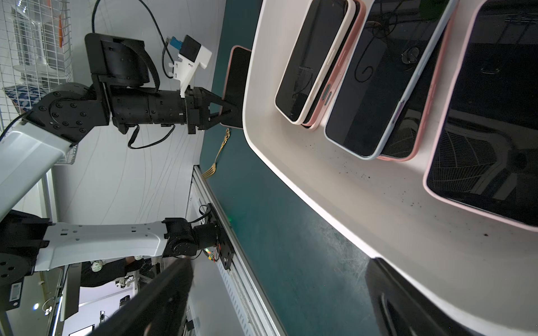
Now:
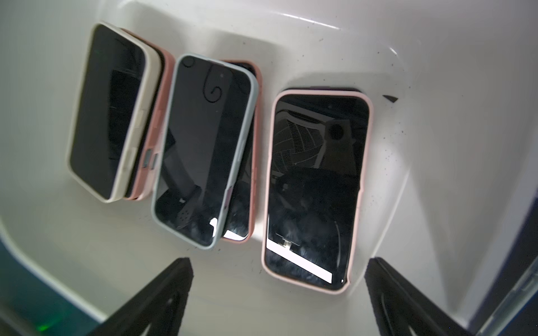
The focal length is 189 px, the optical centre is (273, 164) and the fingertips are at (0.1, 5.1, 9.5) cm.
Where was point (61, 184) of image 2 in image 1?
[269, 113]
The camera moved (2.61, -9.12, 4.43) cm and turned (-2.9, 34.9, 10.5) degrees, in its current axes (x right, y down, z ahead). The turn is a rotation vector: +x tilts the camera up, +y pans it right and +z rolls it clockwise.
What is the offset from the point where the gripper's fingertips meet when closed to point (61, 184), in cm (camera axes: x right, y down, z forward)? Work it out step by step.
In image 1: (269, 113)
Lens distortion: small, but non-square pixels can throw off triangulation
Depth by eye ≈ 19.3 cm
Right of the camera = (x − centre x) × depth / focal length = (61 − 273) × 19.3 / 189 = -21.6 cm
Down from the camera = (y − centre y) × depth / focal length = (184 − 164) × 19.3 / 189 = 2.0 cm
Offset = (right, down, depth) − fingertips = (-21.6, 2.0, 19.3) − (0.1, 5.1, 9.5) = (-21.7, -3.1, 9.8) cm
Would the fingertips close on that exact spot? no
